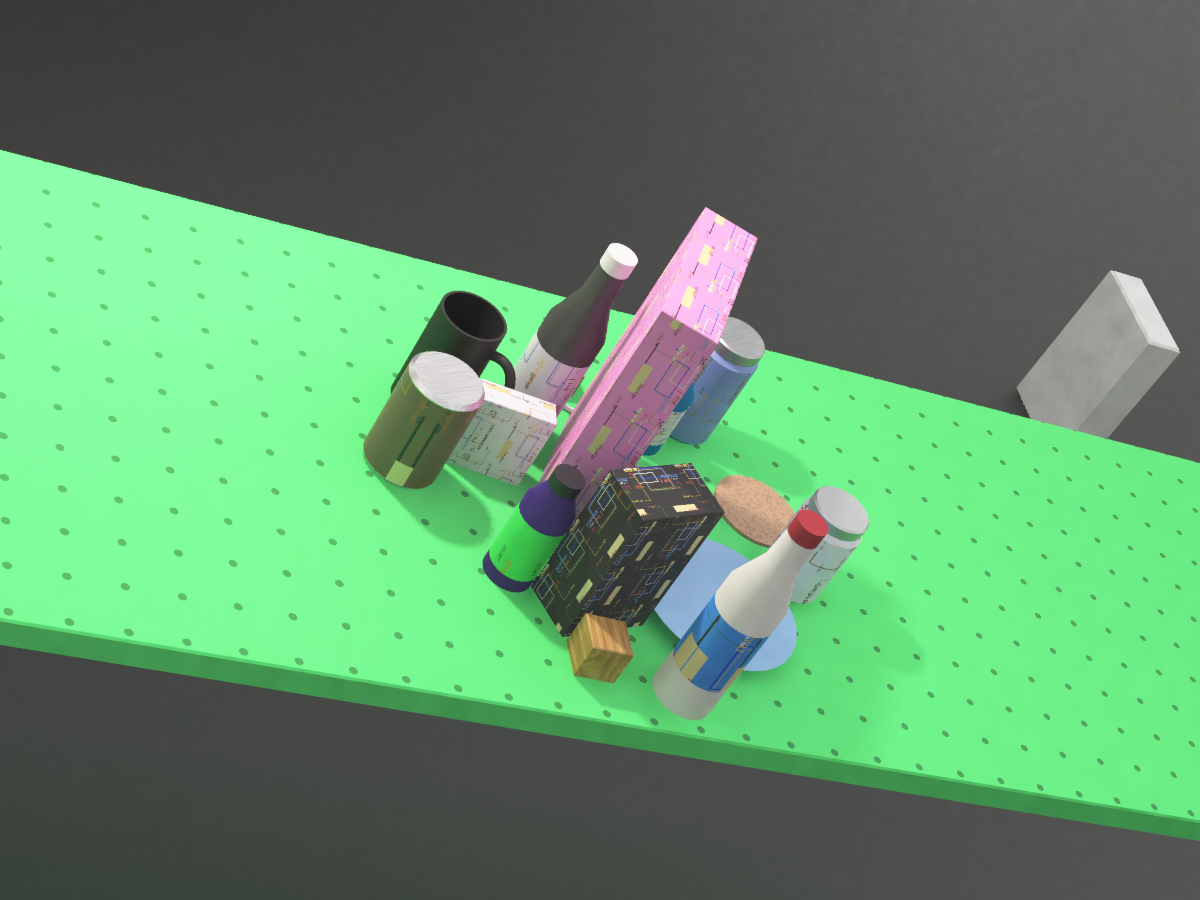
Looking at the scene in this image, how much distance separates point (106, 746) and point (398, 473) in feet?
2.106

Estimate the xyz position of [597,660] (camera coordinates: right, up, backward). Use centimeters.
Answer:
(-0.2, -18.3, -203.6)

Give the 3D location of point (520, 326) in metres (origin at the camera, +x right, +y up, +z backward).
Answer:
(-0.081, 0.126, -2.382)

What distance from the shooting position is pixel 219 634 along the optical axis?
6.167 feet

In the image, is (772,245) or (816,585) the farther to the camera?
(772,245)

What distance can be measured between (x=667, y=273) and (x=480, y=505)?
273 mm

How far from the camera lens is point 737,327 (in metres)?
2.326

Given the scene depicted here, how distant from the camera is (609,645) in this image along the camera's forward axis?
6.671ft

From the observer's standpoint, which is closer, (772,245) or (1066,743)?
(1066,743)

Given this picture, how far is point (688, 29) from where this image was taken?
4.420 meters

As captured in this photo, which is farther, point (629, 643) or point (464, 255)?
point (464, 255)

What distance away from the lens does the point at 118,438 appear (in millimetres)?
1985

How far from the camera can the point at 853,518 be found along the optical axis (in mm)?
2224

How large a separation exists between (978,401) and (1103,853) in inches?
37.75

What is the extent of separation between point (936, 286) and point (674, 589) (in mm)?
2089

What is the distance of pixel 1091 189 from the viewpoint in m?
4.771

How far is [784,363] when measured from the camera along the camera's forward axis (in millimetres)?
2571
